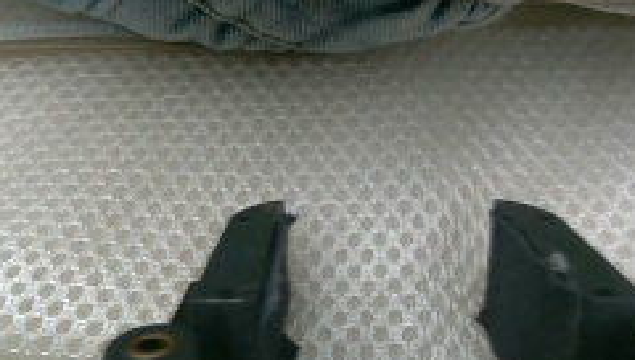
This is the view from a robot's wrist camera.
Q: whats closer to the camera point (x=175, y=173) or point (x=445, y=38)
Tell me briefly.
A: Point (x=175, y=173), it seems.
Q: If you stretched a string from point (x=435, y=348) straight to point (x=461, y=120), how long would it be? Tell me briefly.
A: ~4.9 centimetres
Q: Range to point (x=607, y=226)? Answer in a sentence.
A: It's roughly 10.3 centimetres from the lens.
Q: Check: point (x=85, y=35) nearer than 9 centimetres to camera? Answer yes or no.
A: no
Q: Could you figure out which of point (x=461, y=120) and point (x=435, y=348) is farther away? Tell me briefly.
A: Point (x=461, y=120).
Q: Give me the range from the camera to point (x=117, y=27). Tell me briefly.
A: 13.1 centimetres, roughly.
Q: Compute the norm of the vector from point (x=117, y=27) to point (x=445, y=38). Tell me briefly.
A: Around 7.4 centimetres.
